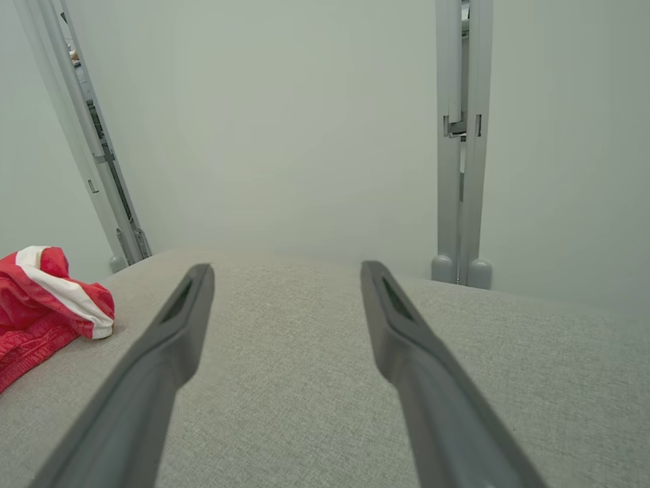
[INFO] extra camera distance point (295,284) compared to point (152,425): 405 millimetres
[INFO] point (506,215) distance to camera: 684 millimetres
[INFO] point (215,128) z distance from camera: 899 millimetres
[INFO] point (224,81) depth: 829 millimetres
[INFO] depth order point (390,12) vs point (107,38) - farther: Point (107,38)
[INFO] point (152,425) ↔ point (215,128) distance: 928 millimetres
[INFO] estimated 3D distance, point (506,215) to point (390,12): 398 millimetres
